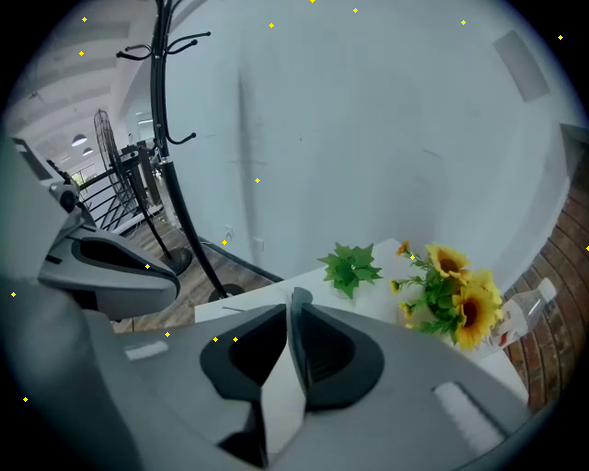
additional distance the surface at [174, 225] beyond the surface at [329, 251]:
94.5 cm
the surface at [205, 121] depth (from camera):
59.5 cm
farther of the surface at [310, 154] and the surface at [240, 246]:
The surface at [240, 246]
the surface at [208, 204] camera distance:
96.6 cm
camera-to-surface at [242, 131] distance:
55.1 cm
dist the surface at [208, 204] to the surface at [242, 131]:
64.3 cm
